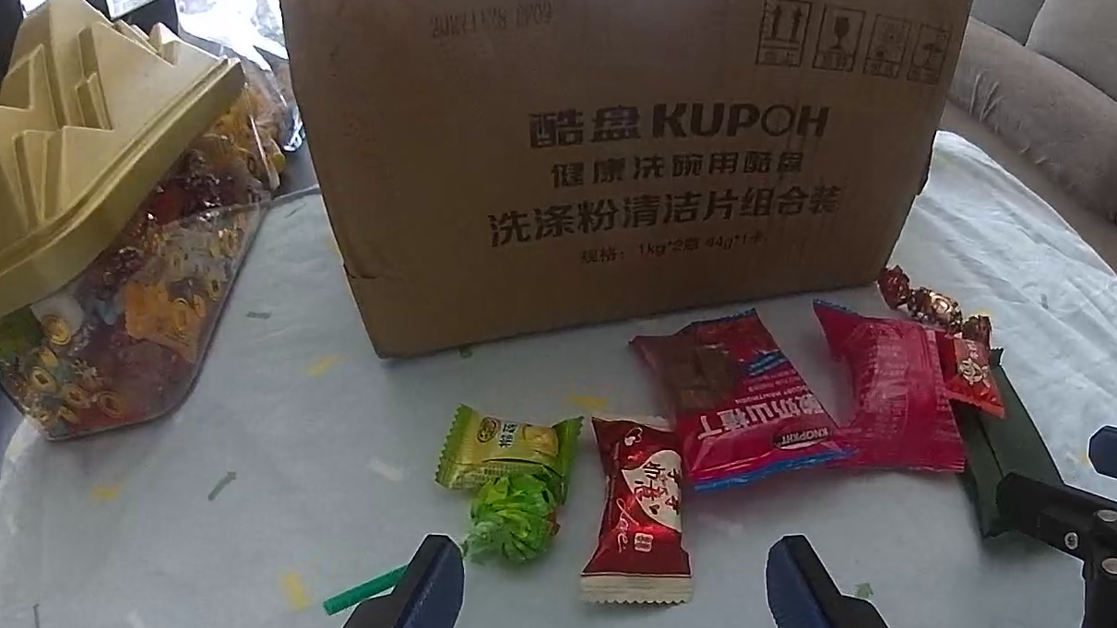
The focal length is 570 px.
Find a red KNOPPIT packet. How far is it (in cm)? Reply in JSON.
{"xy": [736, 397], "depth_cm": 18.0}
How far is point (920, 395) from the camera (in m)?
0.172
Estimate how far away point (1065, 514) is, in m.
0.119
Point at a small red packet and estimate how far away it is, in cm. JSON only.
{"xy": [645, 511], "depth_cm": 15.5}
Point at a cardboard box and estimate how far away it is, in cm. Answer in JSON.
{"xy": [623, 131], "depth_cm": 16.1}
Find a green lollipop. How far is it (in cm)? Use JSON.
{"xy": [514, 525], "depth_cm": 15.0}
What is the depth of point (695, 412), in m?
0.178
